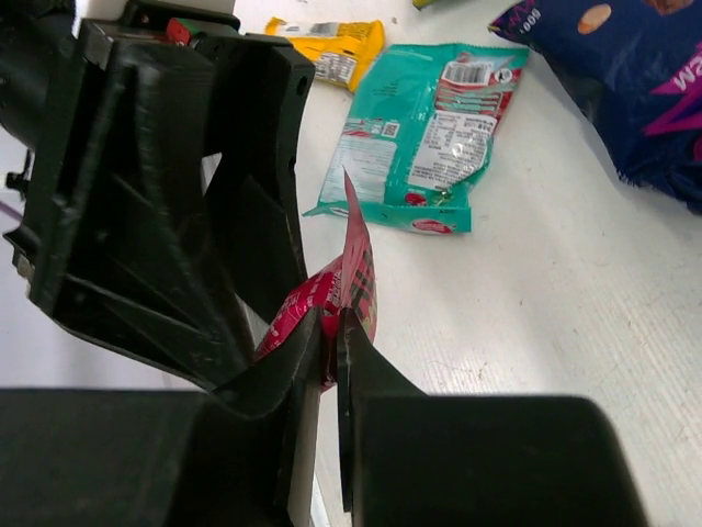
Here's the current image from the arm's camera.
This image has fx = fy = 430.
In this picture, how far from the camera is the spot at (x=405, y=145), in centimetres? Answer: 32.5cm
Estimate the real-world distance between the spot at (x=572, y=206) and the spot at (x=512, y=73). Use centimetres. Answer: 10.4cm
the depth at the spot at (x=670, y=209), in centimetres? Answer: 26.1cm
